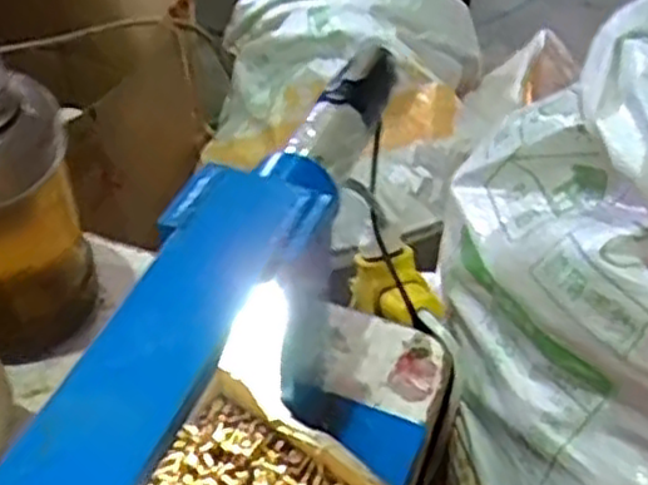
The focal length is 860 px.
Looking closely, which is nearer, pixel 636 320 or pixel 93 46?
pixel 636 320

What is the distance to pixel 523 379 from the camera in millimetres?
546

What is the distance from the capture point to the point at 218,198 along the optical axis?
42.1 cm

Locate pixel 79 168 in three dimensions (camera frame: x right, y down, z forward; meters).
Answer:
(-0.276, -0.084, 0.963)

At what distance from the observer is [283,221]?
16.19 inches

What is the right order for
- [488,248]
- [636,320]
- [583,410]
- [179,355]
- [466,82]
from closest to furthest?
[179,355] → [636,320] → [583,410] → [488,248] → [466,82]

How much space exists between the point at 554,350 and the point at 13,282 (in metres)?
0.338

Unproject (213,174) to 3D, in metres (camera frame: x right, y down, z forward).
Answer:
(-0.056, -0.034, 0.432)

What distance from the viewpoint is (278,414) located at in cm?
46.5

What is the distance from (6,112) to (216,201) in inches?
5.70

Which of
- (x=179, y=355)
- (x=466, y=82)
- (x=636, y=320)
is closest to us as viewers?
(x=179, y=355)

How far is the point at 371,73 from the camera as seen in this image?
54.7 cm

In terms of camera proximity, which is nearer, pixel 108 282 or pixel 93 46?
pixel 108 282

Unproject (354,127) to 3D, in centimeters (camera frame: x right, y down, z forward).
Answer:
(1.7, -6.7, 50.0)

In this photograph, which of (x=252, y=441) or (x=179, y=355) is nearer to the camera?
(x=179, y=355)

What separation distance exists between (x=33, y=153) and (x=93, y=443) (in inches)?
9.40

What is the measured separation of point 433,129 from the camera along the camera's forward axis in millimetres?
1084

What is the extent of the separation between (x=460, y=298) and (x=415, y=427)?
0.115 metres

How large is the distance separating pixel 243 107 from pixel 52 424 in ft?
2.976

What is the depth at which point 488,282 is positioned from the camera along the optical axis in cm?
56.7

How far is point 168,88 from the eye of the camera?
1.127m

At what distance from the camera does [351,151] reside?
0.495 m

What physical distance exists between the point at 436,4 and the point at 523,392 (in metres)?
0.740
